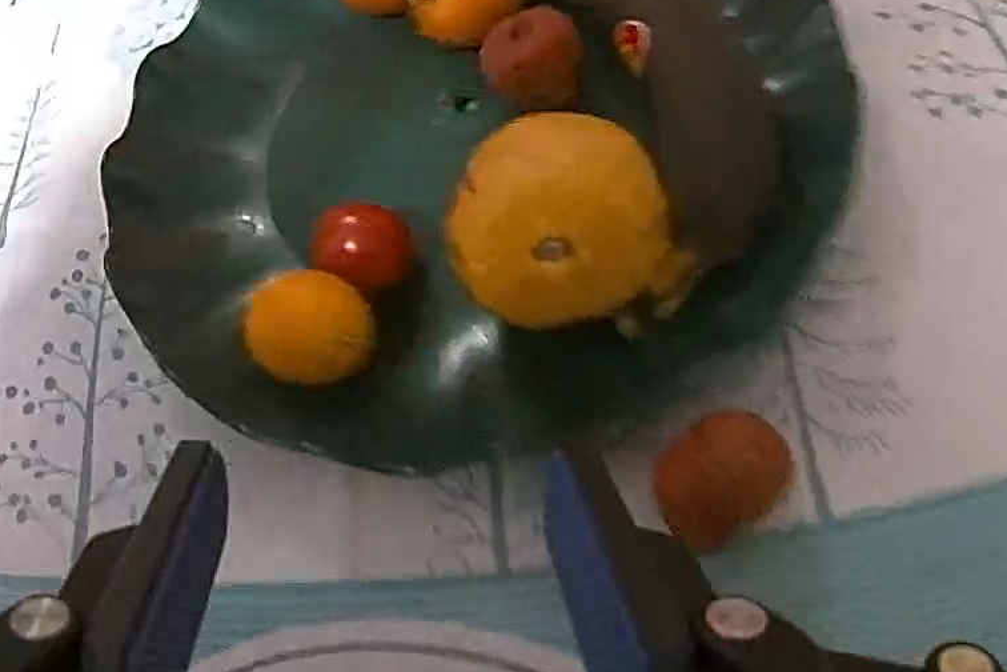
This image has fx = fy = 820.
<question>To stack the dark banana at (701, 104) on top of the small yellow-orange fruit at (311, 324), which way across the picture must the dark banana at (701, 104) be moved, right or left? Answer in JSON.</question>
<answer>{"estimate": "left"}</answer>
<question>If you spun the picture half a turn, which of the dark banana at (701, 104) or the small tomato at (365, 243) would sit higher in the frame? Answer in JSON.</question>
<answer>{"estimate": "the small tomato"}</answer>
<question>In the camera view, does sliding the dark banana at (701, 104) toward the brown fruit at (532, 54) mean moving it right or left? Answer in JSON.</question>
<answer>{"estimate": "left"}</answer>
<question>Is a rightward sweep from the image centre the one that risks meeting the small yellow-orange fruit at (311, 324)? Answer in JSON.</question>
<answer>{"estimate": "no"}</answer>
